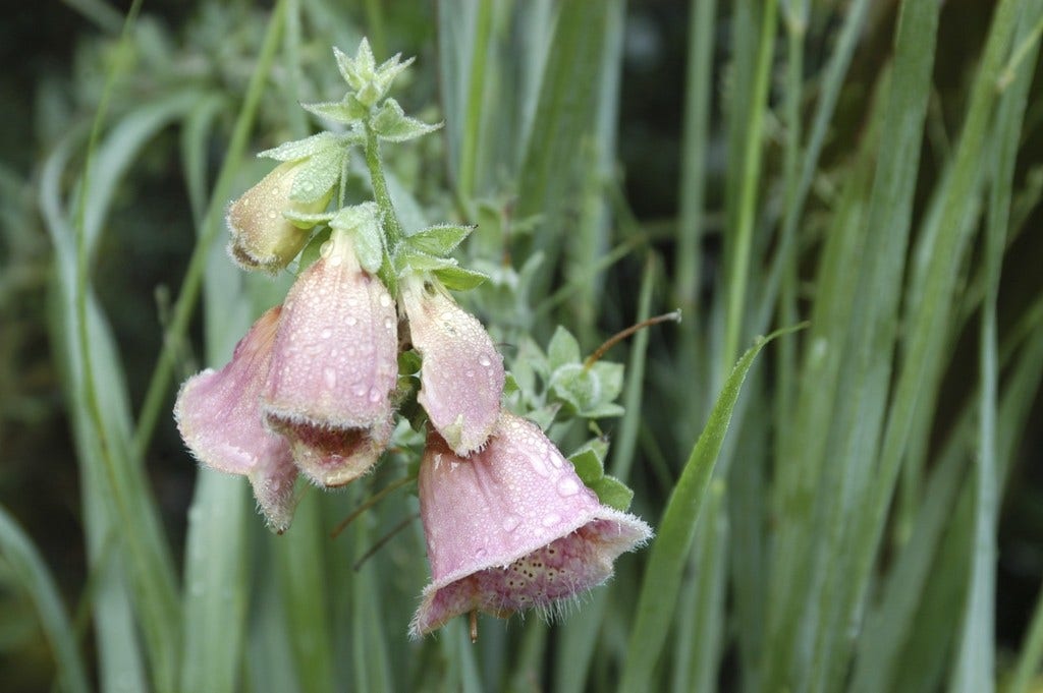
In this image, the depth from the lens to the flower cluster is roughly 26.0 cm.
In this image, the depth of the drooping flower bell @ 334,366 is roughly 26.0 cm.
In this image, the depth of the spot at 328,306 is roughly 26.4 cm.
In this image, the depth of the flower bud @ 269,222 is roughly 27.7 cm.
